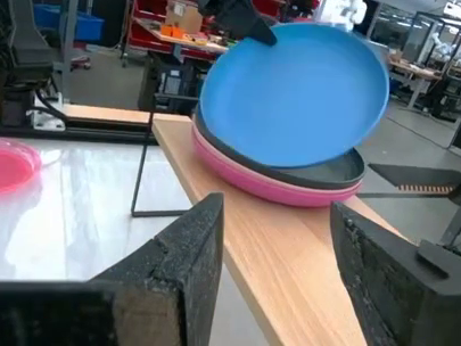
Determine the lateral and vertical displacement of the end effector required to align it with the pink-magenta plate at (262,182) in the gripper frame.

right 0.5 in, then down 3.5 in

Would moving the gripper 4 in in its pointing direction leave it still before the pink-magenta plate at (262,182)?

yep

